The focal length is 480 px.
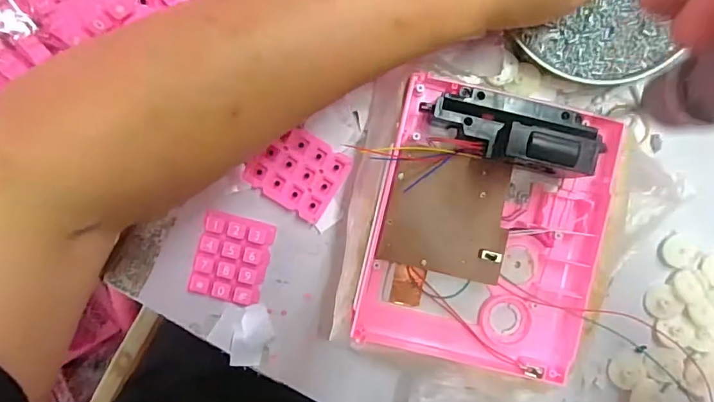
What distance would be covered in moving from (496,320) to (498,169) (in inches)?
3.71

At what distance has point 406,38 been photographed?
22.3 cm

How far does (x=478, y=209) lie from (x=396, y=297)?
0.243 ft

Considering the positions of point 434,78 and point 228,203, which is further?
point 228,203

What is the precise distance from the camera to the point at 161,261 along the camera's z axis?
1.092ft

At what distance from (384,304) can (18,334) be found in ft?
0.612

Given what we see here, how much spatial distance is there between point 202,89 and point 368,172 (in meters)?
0.122

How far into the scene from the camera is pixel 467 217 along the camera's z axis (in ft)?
0.946

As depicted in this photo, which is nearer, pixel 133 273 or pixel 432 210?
pixel 432 210

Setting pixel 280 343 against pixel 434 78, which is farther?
pixel 280 343

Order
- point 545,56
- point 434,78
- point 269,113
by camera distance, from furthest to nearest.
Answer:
point 545,56, point 434,78, point 269,113

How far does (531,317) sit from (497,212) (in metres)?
0.071

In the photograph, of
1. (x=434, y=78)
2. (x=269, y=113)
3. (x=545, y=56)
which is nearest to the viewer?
(x=269, y=113)

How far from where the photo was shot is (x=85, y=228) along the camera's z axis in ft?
0.630

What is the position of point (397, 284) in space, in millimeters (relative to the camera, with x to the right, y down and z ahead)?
(25, 51, 295)

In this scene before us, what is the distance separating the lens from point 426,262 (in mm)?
289

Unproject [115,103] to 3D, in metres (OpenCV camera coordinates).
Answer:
(-0.094, -0.038, 0.186)

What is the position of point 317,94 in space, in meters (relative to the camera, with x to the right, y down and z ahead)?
(-0.018, -0.049, 0.219)

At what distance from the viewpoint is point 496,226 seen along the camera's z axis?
28.7 centimetres

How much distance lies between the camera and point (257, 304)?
0.331m

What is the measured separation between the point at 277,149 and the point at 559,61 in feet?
0.640

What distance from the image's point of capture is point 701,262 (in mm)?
330

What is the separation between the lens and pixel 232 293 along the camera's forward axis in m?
0.324
